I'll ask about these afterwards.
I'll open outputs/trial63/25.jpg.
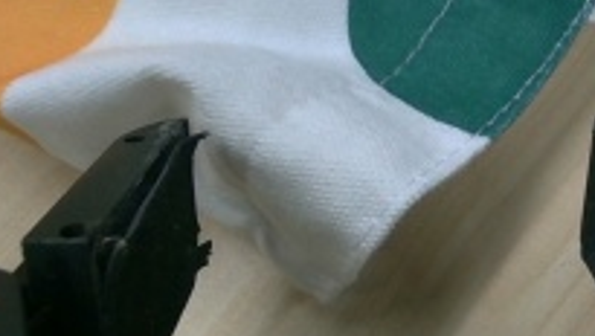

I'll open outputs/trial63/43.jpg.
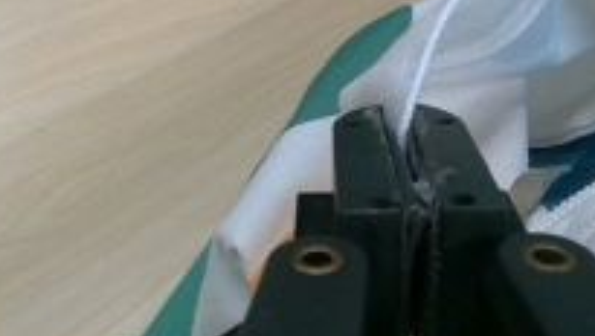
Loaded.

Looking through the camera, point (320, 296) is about 2.6 inches away.
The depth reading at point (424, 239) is 3.3 inches.
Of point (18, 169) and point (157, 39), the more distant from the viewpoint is point (157, 39).
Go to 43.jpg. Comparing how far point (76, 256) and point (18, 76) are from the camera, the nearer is point (76, 256).
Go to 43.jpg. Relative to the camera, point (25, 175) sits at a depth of 12.7 inches.
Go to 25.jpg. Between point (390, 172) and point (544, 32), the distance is 3.1 inches.
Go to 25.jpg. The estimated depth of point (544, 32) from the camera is 5.8 inches.
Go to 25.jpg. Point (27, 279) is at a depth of 2.8 inches.
